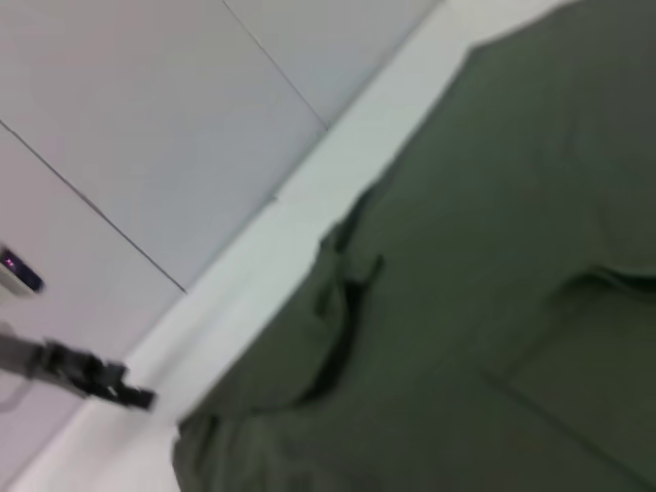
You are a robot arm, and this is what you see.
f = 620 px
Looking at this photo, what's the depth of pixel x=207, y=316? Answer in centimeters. 79.3
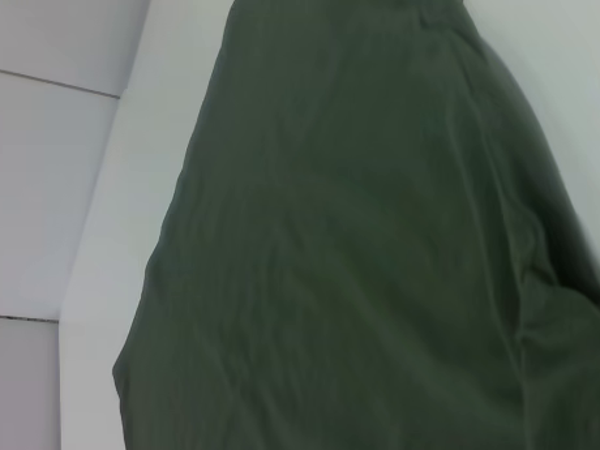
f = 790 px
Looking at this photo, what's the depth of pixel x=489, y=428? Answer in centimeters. 26.3
